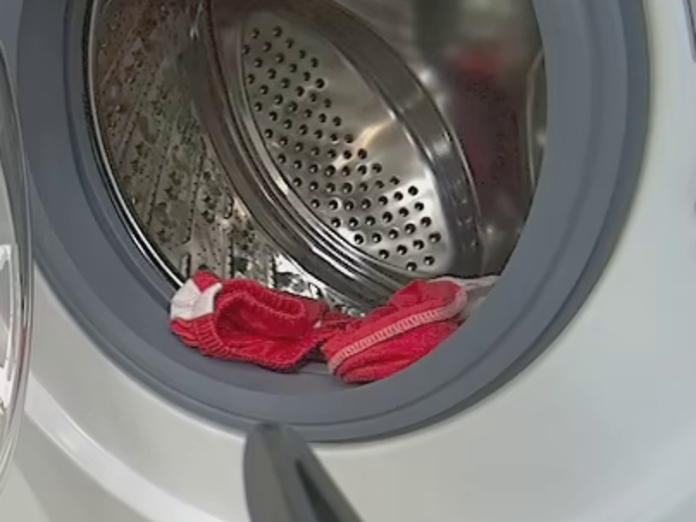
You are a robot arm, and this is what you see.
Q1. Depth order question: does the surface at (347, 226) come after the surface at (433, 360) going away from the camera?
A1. Yes.

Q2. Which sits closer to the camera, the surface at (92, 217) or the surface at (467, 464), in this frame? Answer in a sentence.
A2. Of the surface at (92, 217) and the surface at (467, 464), the one in front from the camera's view is the surface at (467, 464).

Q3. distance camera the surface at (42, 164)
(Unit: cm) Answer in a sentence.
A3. The depth of the surface at (42, 164) is 49.0 centimetres.

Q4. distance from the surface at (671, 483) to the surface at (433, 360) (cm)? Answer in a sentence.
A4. The direct distance between the surface at (671, 483) and the surface at (433, 360) works out to 10.1 centimetres.

